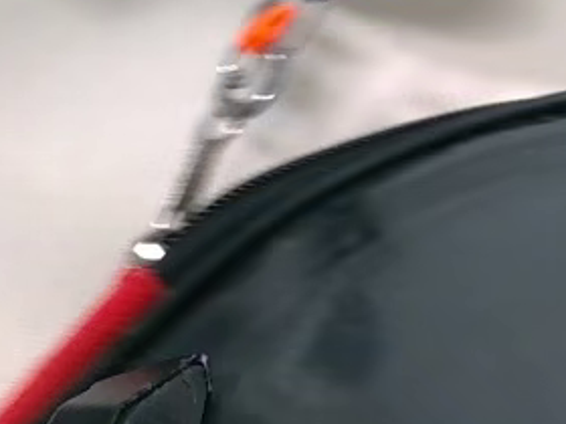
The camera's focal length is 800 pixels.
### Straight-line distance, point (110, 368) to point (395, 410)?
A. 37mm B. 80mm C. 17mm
A. 37mm

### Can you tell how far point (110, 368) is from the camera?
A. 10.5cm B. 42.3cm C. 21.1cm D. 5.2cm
A. 10.5cm

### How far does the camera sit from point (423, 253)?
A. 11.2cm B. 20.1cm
A. 11.2cm

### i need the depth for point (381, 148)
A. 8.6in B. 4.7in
B. 4.7in

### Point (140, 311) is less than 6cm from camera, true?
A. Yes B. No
B. No

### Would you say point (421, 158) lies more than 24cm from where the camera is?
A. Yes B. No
B. No

